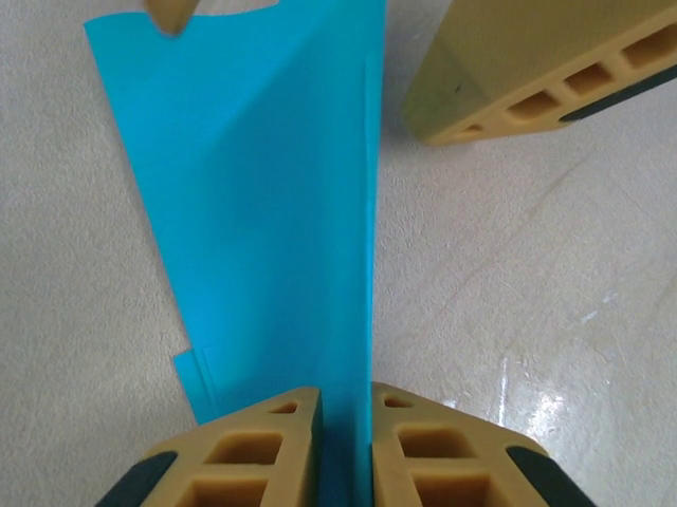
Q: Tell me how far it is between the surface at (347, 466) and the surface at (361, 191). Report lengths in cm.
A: ~6.8 centimeters
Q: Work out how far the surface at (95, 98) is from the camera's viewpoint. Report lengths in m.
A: It's about 0.119 meters away.
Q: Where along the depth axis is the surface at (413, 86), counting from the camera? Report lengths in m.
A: Around 0.111 meters.
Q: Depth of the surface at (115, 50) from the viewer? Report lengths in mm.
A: The surface at (115, 50) sits about 122 millimeters away.
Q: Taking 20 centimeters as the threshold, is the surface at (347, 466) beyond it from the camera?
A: no
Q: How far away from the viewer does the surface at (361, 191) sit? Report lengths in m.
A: Maybe 0.115 meters.
